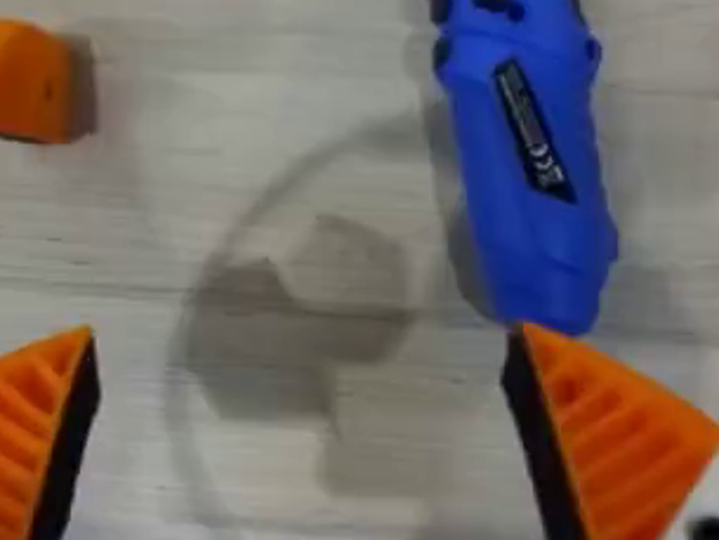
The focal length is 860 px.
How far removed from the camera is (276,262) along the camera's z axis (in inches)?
13.21

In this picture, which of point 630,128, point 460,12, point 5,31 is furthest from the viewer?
point 630,128

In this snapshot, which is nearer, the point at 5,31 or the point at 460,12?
the point at 5,31

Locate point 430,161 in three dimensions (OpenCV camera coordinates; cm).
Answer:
(2.6, -4.1, 33.2)

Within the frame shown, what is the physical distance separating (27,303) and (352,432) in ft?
0.461

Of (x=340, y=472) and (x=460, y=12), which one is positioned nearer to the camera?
(x=460, y=12)

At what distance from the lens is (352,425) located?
13.40 inches

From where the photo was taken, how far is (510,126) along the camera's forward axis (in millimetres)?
290

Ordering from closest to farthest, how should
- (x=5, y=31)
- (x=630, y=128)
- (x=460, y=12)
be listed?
(x=5, y=31) < (x=460, y=12) < (x=630, y=128)

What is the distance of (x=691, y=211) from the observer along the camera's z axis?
334 mm

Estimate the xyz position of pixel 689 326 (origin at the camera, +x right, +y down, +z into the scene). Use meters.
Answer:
(0.124, 0.022, 0.337)

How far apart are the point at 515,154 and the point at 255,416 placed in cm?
14.2

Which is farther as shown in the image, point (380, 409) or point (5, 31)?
point (380, 409)

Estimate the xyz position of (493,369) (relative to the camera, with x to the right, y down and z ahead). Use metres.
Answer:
(0.051, 0.039, 0.338)

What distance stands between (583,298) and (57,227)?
200mm

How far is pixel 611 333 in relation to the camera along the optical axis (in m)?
0.337

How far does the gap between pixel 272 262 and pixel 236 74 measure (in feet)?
0.240

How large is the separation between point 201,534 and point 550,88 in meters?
0.216

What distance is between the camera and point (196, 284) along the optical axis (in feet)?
1.103

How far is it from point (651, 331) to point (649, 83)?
92 mm

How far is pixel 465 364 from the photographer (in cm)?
33.8

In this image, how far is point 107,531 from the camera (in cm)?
34.5

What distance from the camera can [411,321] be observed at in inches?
13.28
